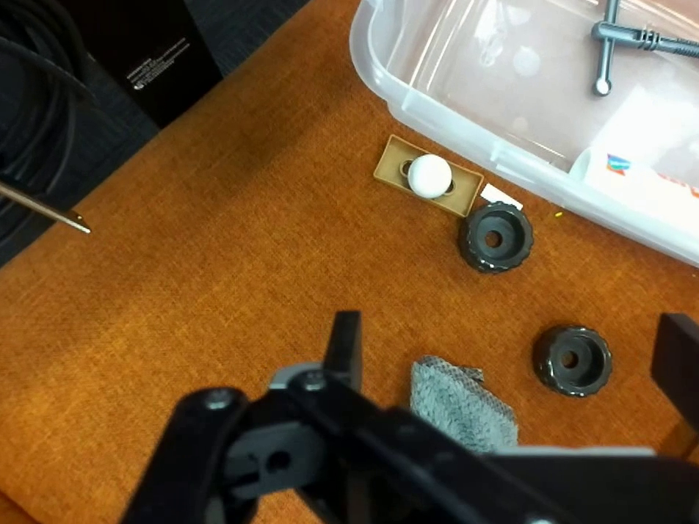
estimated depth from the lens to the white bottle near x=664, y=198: 42.4 cm
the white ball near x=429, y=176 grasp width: 3.7 cm
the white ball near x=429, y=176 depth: 43.3 cm
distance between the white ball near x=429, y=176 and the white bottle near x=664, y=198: 18.6 cm
